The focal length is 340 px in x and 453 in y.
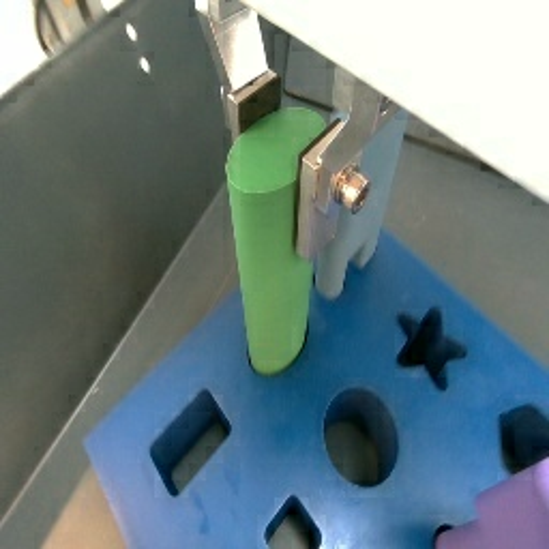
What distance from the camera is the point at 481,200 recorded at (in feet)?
1.115

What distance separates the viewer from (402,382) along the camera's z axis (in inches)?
8.20

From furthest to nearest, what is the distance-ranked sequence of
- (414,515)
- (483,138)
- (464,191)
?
(464,191) → (414,515) → (483,138)

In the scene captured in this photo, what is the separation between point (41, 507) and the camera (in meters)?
0.230

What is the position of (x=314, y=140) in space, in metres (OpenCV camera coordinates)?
(0.017, -0.036, 0.120)

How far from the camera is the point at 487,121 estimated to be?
0.208ft

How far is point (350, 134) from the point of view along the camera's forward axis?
11.0 cm

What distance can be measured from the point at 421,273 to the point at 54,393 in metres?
0.278

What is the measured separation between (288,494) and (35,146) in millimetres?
222

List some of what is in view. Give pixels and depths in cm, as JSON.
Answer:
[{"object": "star", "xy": [427, 348], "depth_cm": 23.8}, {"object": "rectangle", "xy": [189, 438], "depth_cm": 22.5}]

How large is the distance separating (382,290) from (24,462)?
0.270 meters

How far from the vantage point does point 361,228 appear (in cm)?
21.1

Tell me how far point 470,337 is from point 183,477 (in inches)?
8.06

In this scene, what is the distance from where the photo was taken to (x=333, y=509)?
0.588 ft

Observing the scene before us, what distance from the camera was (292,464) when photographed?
190 millimetres

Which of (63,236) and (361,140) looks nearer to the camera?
(361,140)

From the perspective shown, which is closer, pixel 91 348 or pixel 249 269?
pixel 249 269

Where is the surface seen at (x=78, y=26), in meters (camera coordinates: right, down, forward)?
(-0.157, -0.154, 0.274)
